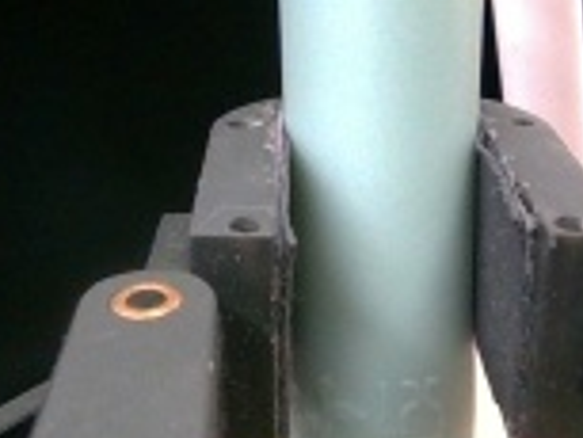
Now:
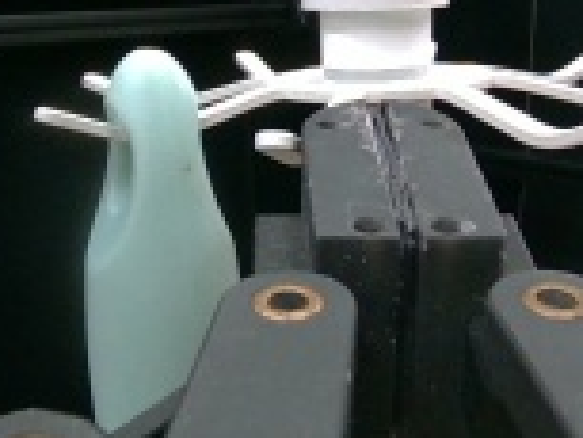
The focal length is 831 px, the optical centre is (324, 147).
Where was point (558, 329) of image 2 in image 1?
on the gripper
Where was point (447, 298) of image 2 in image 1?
on the gripper
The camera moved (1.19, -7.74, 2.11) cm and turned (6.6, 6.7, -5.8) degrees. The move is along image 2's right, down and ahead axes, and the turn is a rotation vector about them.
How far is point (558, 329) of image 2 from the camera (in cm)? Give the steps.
Same point in image 1: it moves with the camera, so can't triangulate
Estimated depth ~ 6.9 cm
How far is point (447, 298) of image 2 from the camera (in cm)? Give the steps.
Same point in image 1: it moves with the camera, so can't triangulate
Estimated depth ~ 8.2 cm
